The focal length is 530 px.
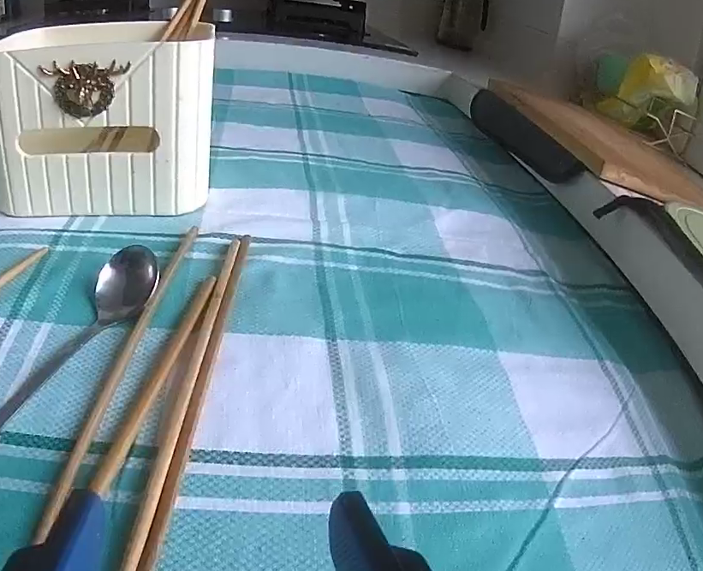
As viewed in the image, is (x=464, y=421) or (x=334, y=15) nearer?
(x=464, y=421)

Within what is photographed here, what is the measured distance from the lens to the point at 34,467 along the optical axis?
16.9cm

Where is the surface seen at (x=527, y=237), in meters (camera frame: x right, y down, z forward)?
(0.155, -0.044, 0.441)

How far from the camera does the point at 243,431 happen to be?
0.213m

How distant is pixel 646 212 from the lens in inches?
15.31

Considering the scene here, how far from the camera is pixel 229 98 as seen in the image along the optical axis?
0.625 m

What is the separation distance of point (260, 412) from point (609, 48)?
35.56 inches

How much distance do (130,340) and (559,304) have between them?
11.27 inches

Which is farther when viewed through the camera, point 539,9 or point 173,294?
point 539,9

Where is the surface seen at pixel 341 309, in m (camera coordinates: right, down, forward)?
(-0.006, 0.014, 0.299)

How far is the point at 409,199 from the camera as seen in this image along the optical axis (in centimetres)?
44.7

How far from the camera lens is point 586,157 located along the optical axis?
46.1 centimetres

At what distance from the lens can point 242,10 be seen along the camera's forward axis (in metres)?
1.089

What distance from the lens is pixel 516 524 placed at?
0.662 feet

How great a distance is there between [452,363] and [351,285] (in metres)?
0.080

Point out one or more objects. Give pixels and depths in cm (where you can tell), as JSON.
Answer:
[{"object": "teal-and-white checked cloth", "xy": [393, 317], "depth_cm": 30.4}, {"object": "wooden cutting board", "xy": [608, 145], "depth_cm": 51.0}, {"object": "gas hob", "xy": [223, 16]}]

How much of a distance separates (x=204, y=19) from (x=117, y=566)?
0.901 m

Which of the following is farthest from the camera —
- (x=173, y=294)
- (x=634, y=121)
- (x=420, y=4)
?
(x=420, y=4)
